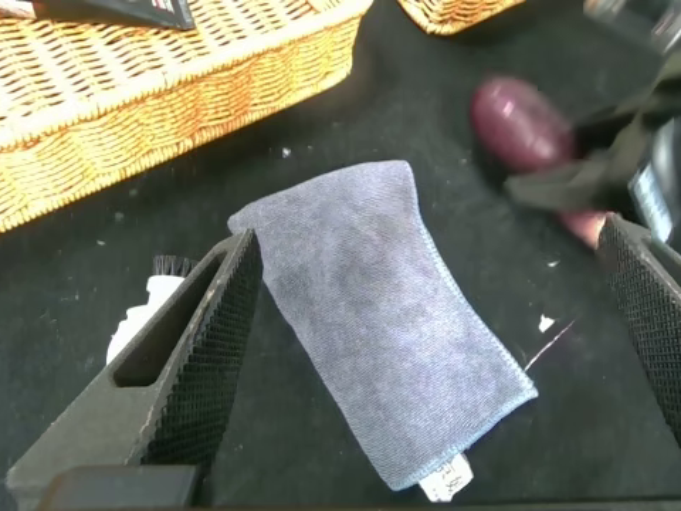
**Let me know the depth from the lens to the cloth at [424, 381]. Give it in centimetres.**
About 24.3 centimetres

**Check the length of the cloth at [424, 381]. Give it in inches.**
About 6.6 inches

